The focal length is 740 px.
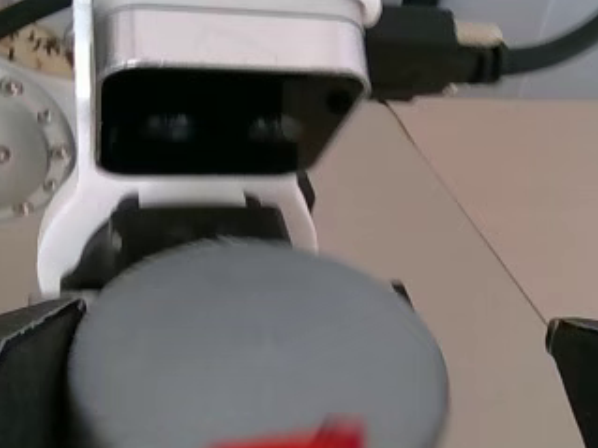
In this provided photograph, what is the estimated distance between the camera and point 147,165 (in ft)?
0.418

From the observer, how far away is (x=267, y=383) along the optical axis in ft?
0.284

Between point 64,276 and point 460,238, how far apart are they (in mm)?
402

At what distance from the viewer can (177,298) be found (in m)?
0.102

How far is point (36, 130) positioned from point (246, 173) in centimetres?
9.3

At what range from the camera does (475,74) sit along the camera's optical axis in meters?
0.137

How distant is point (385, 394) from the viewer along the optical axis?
0.288 ft

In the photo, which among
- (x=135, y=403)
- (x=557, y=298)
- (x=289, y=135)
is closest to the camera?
(x=135, y=403)

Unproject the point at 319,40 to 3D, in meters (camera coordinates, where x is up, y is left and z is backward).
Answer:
(0.026, -0.003, -0.109)

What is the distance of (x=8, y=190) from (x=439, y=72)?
0.129 meters

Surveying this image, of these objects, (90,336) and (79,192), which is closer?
(90,336)

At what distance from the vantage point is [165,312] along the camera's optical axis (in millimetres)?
98

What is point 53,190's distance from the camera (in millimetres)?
213

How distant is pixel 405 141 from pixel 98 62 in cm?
54.5

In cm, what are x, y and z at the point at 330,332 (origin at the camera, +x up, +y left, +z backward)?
(-1.4, -0.4, -9.6)

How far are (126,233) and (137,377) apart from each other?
59 mm

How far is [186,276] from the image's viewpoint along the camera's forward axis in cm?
10.8

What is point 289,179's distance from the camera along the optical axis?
143mm

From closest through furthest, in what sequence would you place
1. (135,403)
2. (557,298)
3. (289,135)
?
(135,403), (289,135), (557,298)

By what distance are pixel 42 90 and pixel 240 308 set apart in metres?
0.129

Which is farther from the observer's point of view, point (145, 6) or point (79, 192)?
point (79, 192)

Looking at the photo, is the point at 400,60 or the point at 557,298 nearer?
the point at 400,60

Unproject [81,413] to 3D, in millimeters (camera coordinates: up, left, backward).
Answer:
(-21, 24, -82)
